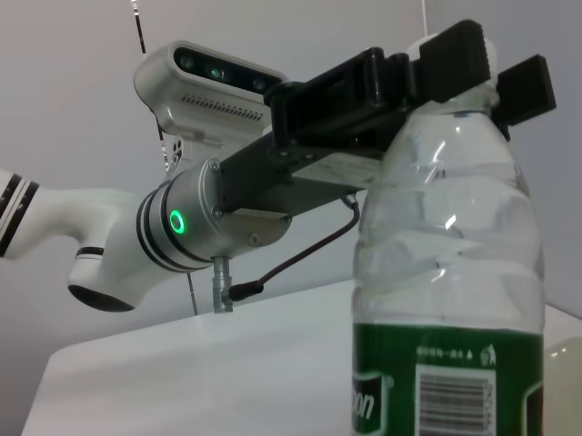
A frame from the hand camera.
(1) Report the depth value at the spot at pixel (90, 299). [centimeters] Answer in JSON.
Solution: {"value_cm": 36.7}
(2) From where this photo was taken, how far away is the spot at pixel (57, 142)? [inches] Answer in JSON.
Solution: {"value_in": 28.4}
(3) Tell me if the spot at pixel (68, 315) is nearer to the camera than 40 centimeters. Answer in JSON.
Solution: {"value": false}
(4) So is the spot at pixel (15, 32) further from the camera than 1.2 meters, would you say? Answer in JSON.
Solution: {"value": false}
